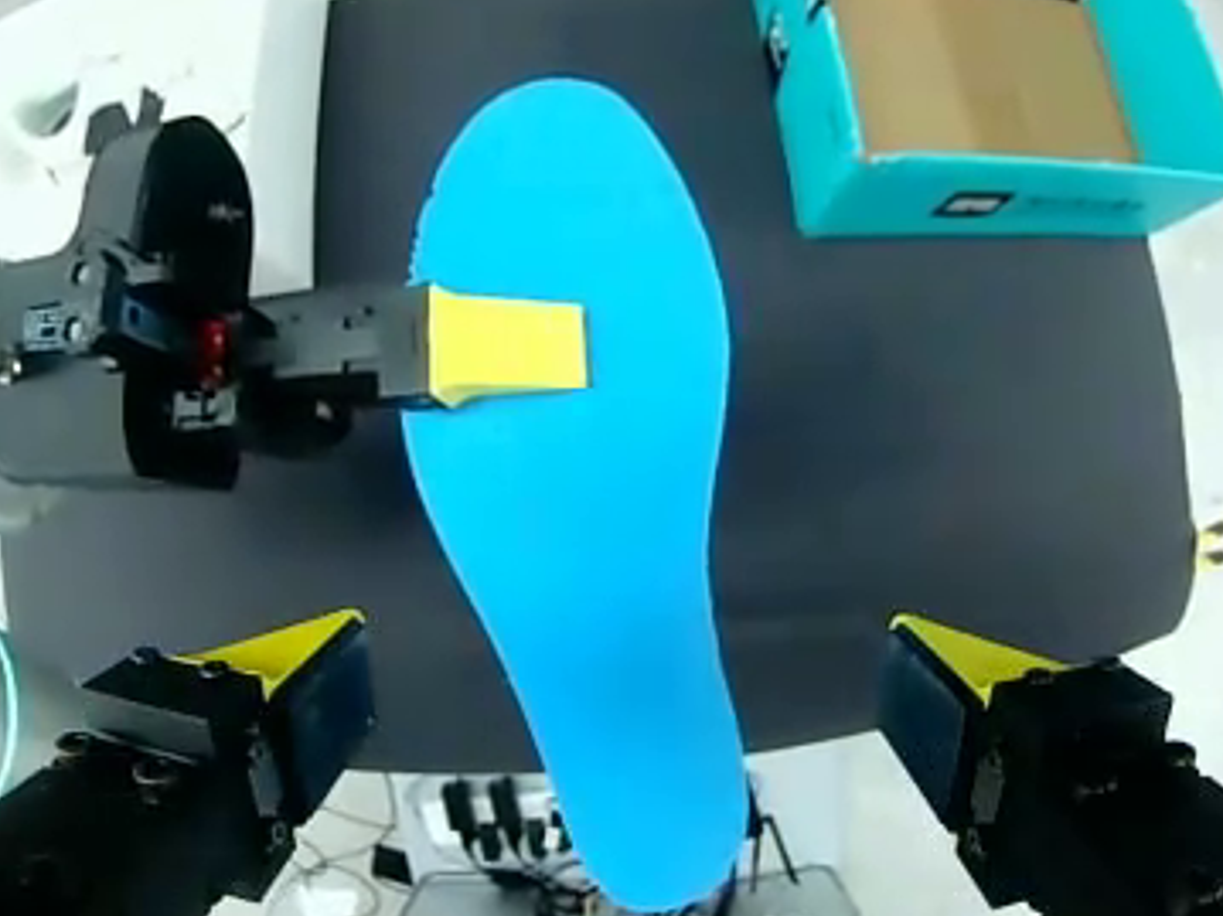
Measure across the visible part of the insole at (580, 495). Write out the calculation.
Physical size ≈ 7.6 cm
Edges: (419, 502), (712, 491)
Size in the image = √((712 - 419)² + (502 - 491)²) = 293 px
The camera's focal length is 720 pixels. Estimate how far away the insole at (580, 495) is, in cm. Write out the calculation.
Distance = focal length × physical size / size in the image = 720 × 7.6 / 293 = 18.7 cm
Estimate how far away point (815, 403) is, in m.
0.555
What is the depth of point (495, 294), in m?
0.186
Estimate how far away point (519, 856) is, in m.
1.041
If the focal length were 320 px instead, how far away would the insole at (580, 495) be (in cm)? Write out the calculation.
Distance = focal length × physical size / size in the image = 320 × 7.6 / 293 = 8.3 cm
